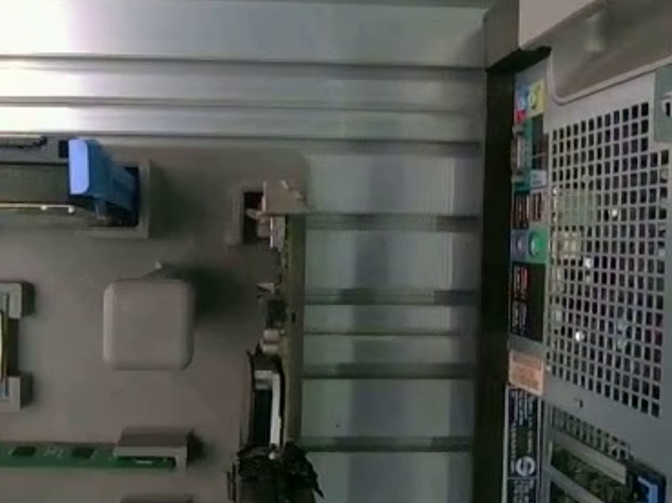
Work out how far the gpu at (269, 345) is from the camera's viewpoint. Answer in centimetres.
Maybe 30.6 centimetres.
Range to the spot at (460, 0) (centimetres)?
Close to 39.0 centimetres.
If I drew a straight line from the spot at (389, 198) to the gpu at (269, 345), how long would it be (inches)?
Looks like 4.8 inches.
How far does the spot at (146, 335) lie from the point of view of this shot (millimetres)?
226 millimetres.
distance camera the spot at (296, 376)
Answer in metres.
About 0.363 metres from the camera.
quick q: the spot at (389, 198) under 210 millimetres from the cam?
No.
